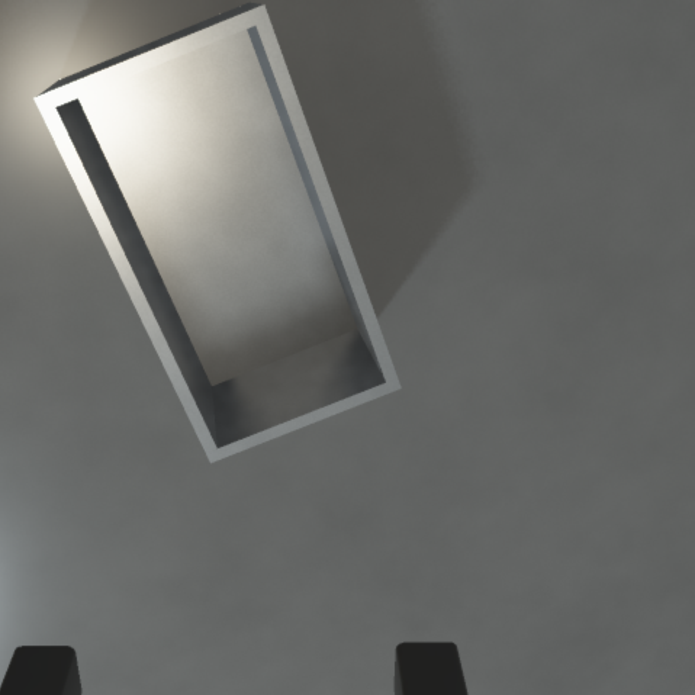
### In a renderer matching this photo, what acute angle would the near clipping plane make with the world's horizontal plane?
about 25 deg

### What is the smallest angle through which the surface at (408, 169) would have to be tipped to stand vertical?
about 90 deg

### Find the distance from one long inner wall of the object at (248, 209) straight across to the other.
about 2.5 inches

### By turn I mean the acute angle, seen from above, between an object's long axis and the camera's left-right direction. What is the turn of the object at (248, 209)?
about 71 deg

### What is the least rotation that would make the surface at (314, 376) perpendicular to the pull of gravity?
about 90 deg

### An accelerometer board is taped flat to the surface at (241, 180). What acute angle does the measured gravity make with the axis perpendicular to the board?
about 0 deg

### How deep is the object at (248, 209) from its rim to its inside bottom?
about 2.1 inches

